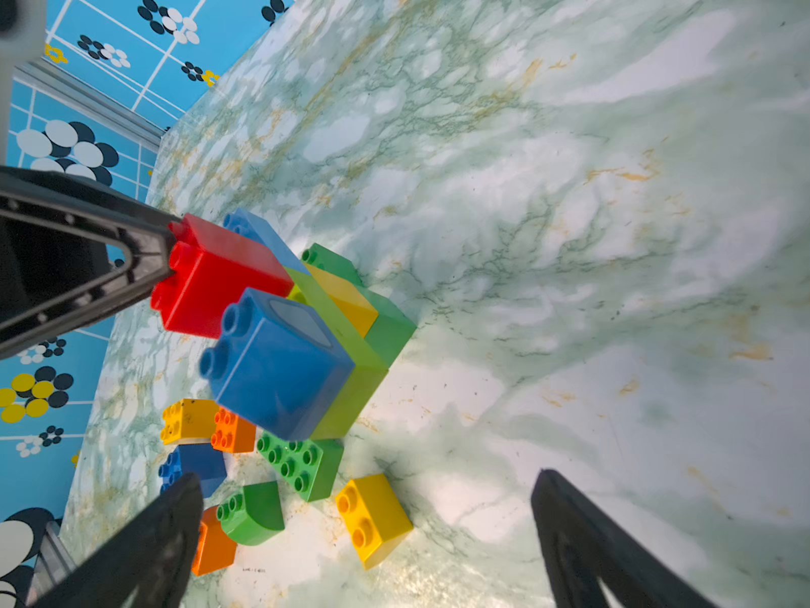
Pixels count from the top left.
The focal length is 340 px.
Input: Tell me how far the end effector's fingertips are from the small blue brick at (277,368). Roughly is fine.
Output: About 4 centimeters from the small blue brick at (277,368).
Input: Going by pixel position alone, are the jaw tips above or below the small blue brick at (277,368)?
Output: The jaw tips appear below the small blue brick at (277,368) in the image.
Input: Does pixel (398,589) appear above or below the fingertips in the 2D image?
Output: Pixel (398,589) appears below the fingertips in the 2D image.
